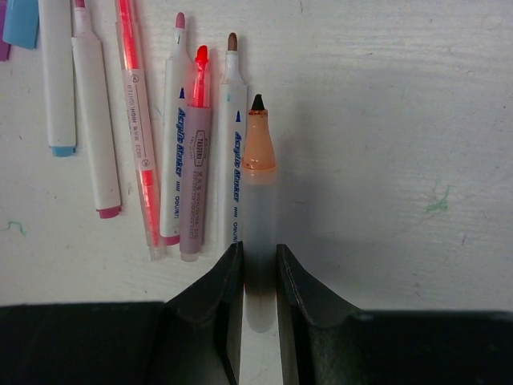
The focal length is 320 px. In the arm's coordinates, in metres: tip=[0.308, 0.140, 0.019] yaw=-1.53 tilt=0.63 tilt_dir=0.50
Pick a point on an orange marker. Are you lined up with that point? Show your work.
Orange marker: pixel (260, 170)
Where the gripper would land if lowered straight down: (266, 227)
Gap right in the image ≈ 0.009 m
Gap up in the image ≈ 0.037 m
Image right, in the arm's axes = (cos(yaw), sin(yaw)) = (cos(-1.53), sin(-1.53)) = (0.041, -0.999)
Image up, in the arm's axes = (-sin(yaw), cos(yaw)) = (0.999, 0.041)
Move = gap right * image right + gap up * image up = 0.009 * (0.041, -0.999) + 0.037 * (0.999, 0.041) = (0.037, -0.007) m
Target = tip + move = (0.308, 0.140) + (0.037, -0.007) = (0.345, 0.133) m
Length of the move = sqrt(0.037^2 + (-0.007)^2) = 0.038 m
Lined up (within 0.02 m)? 0.038 >= 0.02, so no
